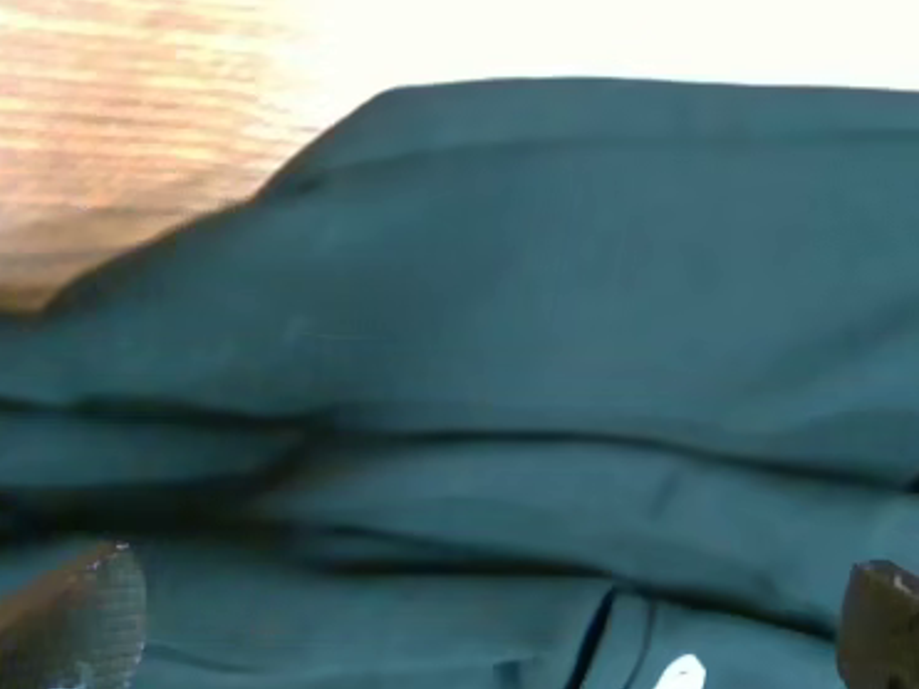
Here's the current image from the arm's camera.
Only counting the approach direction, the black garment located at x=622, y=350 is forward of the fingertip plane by 16.9 centimeters.
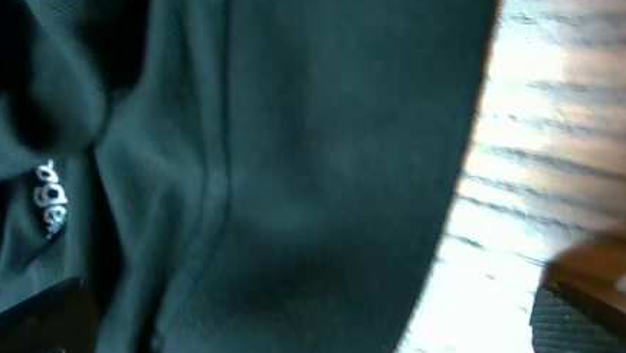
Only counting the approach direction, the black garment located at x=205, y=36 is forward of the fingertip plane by 3.0 centimeters.
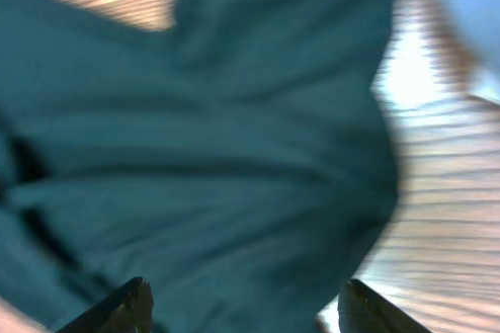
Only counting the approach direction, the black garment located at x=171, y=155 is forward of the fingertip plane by 17.0 centimeters.
